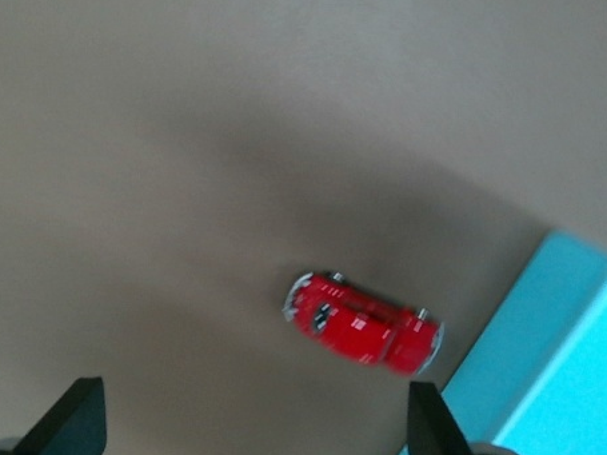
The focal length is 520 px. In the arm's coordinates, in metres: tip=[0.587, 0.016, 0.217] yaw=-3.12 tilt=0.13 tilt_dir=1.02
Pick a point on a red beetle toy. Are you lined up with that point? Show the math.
Red beetle toy: pixel (370, 330)
Where the gripper would land: (298, 222)
Gap right in the picture ≈ 0.051 m
Gap up in the picture ≈ -0.066 m
Picture right, in the arm's axes = (cos(yaw), sin(yaw)) = (cos(-3.12), sin(-3.12)) = (-1.000, -0.022)
Picture up, in the arm's axes = (-sin(yaw), cos(yaw)) = (0.022, -1.000)
Move = gap right × picture right + gap up × picture up = 0.051 × (-1.000, -0.022) + (-0.066) × (0.022, -1.000) = (-0.052, 0.065) m
Goal = tip + move = (0.587, 0.016) + (-0.052, 0.065) = (0.535, 0.081) m
Distance to move = √((-0.052)² + 0.065²) = 0.083 m
Lined up (within 0.02 m)? 0.083 ≥ 0.02, so no
